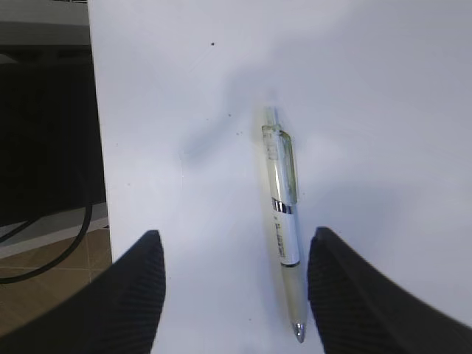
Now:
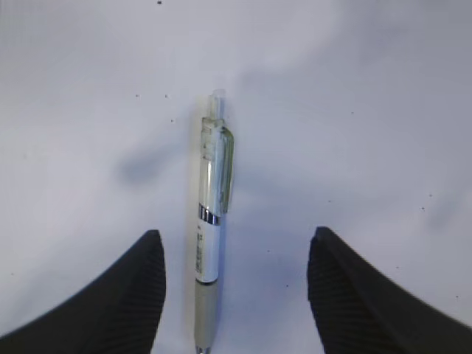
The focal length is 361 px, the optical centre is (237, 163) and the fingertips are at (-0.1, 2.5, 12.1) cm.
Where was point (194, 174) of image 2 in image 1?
[263, 174]
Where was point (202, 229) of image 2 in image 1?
[278, 219]
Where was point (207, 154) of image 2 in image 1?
[271, 155]
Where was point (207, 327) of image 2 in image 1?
[298, 304]
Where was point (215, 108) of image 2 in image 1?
[271, 116]
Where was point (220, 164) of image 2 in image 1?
[283, 161]
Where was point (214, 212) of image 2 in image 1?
[286, 203]
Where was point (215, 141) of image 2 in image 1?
[276, 143]
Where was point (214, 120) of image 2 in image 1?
[272, 126]
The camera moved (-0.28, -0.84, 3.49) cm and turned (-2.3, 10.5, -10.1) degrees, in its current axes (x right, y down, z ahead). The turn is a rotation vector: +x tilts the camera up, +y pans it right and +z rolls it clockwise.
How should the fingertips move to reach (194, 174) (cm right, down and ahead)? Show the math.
In image 1: (263, 174)
Lens distortion: small
With the camera's turn undone = (263, 174) rotated by (2.3, -10.5, 10.1) degrees = (196, 158)
Parallax in y = 158 − 174 = -16 px
Pixels from centre = 158 − 163 = -5 px
Depth = (focal length × move down − pixels from centre × move ahead) ÷ parallax = (361 × (-0.84) − (-5) × 3.49) ÷ (-16) = (-303.24 − (-17.45)) ÷ (-16) = -285.79 ÷ (-16) = 17.9 cm
Right of the camera = (x − centre x) × depth ÷ focal length = (194 − 237) × 17.9 ÷ 361 = -2.1 cm
Down from the camera = (y − centre y) × depth ÷ focal length = (174 − 163) × 17.9 ÷ 361 = 0.5 cm
From the fingertips = (right, down, depth) − fingertips = (-2.1, 0.5, 17.9) − (-0.1, 2.5, 12.1) = (-2.0, -2.0, 5.8) cm
Is that point where the fingertips would close? no
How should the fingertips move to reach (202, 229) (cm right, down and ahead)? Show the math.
In image 1: (278, 219)
Lens distortion: small
With the camera's turn undone = (278, 219) rotated by (2.3, -10.5, 10.1) degrees = (203, 205)
Parallax in y = 205 − 229 = -24 px
Pixels from centre = 205 − 163 = 42 px
Depth = (focal length × move down − pixels from centre × move ahead) ÷ parallax = (361 × (-0.84) − 42 × 3.49) ÷ (-24) = (-303.24 − 146.58) ÷ (-24) = -449.82 ÷ (-24) = 18.7 cm
Right of the camera = (x − centre x) × depth ÷ focal length = (202 − 237) × 18.7 ÷ 361 = -1.8 cm
Down from the camera = (y − centre y) × depth ÷ focal length = (229 − 163) × 18.7 ÷ 361 = 3.4 cm
From the fingertips = (right, down, depth) − fingertips = (-1.8, 3.4, 18.7) − (-0.1, 2.5, 12.1) = (-1.7, 0.9, 6.6) cm
Is that point where the fingertips would close? no
